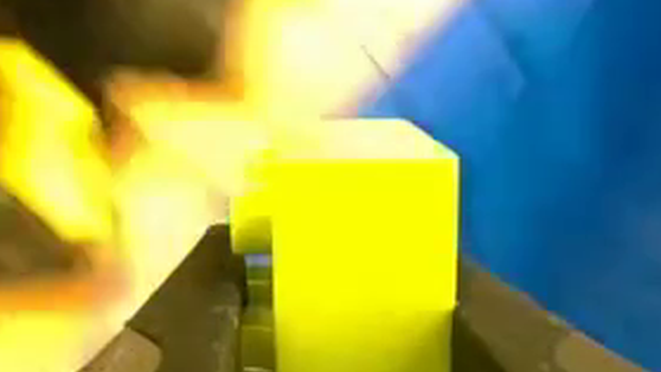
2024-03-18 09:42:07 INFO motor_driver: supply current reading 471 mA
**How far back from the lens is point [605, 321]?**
approx. 13.2 inches

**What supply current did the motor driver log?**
The motor driver logged a supply current of 471 mA.

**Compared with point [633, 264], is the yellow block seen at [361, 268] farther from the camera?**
no

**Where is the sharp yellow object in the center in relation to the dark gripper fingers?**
It is between the two dark gripper fingers.

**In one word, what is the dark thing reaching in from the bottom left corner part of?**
Gripper

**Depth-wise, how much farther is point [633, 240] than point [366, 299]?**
approx. 10.3 inches

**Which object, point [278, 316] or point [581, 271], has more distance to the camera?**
point [581, 271]

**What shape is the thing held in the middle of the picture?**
A rectangular block

